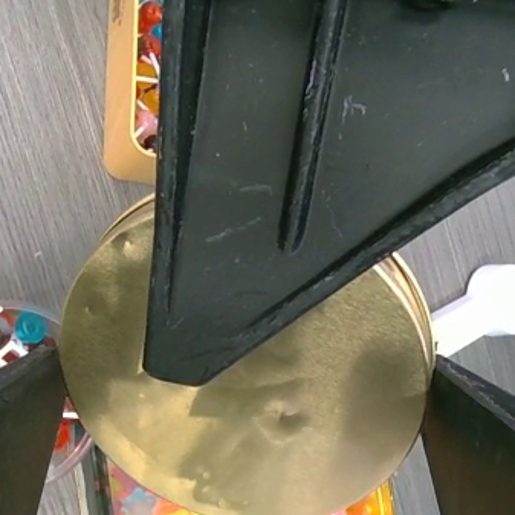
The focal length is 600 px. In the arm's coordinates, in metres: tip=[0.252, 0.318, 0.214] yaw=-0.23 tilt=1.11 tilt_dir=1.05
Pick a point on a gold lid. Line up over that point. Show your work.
Gold lid: pixel (263, 402)
Spot straight below the gripper: (237, 368)
Error right in the image ~ -0.004 m
Error up in the image ~ -0.008 m
Image right, in the arm's axes = (cos(yaw), sin(yaw)) = (cos(-0.23), sin(-0.23)) = (0.974, -0.228)
Image up, in the arm's axes = (-sin(yaw), cos(yaw)) = (0.228, 0.974)
Move = error right * image right + error up * image up = -0.004 * (0.974, -0.228) + (-0.008) * (0.228, 0.974) = (-0.006, -0.007) m
Target = tip + move = (0.252, 0.318) + (-0.006, -0.007) = (0.246, 0.311) m
Length of the move = sqrt((-0.006)**2 + (-0.007)**2) = 0.009 m
Already lined up (within 0.02 m)? 0.009 < 0.02, so yes
